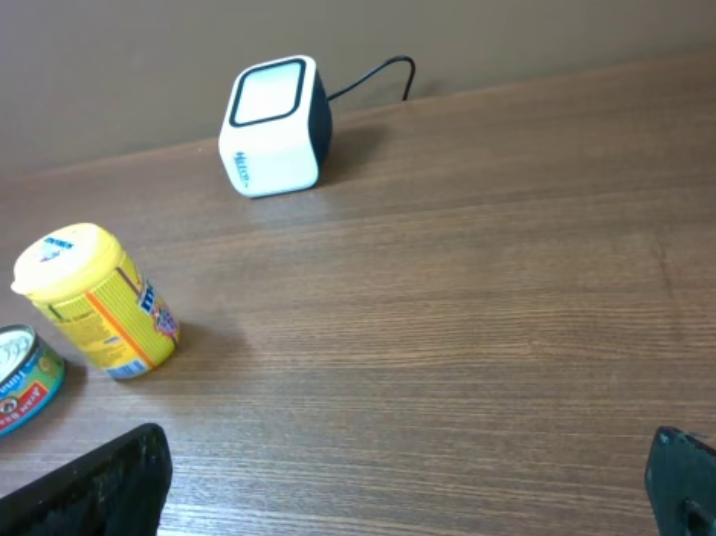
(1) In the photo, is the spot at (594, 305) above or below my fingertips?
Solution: above
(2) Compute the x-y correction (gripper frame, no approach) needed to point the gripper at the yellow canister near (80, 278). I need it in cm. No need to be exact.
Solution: left 18 cm; down 5 cm
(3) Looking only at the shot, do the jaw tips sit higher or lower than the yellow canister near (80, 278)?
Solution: lower
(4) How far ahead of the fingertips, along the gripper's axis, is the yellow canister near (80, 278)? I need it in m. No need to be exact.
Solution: 0.17 m
